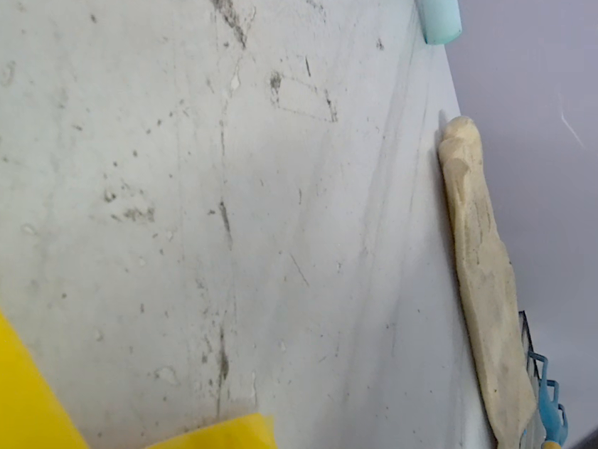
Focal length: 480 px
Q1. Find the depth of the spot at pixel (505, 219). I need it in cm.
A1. 55.7 cm

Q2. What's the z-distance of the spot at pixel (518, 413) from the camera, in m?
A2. 0.402 m

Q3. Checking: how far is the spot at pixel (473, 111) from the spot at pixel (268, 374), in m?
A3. 0.457 m

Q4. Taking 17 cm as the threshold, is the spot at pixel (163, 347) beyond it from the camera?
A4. no

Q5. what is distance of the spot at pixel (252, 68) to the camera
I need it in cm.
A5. 16.7 cm

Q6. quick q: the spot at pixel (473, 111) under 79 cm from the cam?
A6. yes

